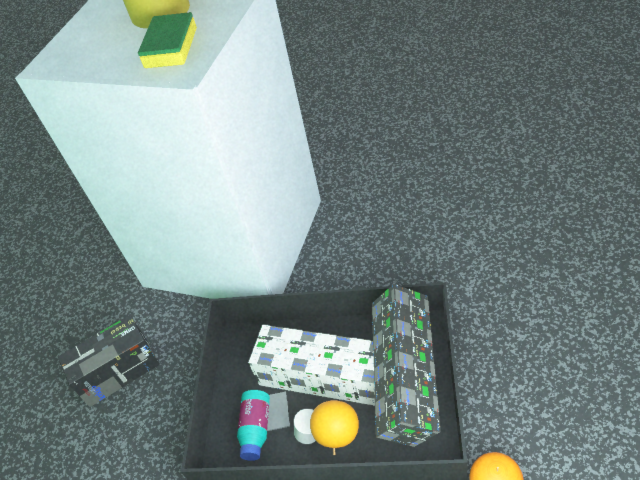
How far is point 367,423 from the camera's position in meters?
1.003

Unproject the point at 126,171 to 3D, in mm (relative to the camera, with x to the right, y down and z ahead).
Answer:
(-293, -104, 985)

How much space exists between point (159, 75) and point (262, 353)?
448mm

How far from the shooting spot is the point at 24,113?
1.715m

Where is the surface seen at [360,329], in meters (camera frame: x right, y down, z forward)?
(0.069, 0.153, 1.115)

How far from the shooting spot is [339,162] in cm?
140.0

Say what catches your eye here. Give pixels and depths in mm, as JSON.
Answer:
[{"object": "sponge", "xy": [167, 40], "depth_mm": 848}]

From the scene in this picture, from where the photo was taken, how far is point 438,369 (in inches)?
41.08

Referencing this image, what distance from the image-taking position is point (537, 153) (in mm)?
1324

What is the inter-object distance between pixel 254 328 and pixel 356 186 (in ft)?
1.251

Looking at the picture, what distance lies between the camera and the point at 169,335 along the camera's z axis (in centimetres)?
117.4

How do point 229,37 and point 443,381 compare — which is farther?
point 443,381

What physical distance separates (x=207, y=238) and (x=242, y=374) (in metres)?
0.237

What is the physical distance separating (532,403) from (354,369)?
10.82 inches

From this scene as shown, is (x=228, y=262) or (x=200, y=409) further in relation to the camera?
(x=228, y=262)

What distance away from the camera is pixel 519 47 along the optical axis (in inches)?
61.48

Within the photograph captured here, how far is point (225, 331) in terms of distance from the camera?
3.796 ft

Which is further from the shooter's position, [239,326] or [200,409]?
[239,326]
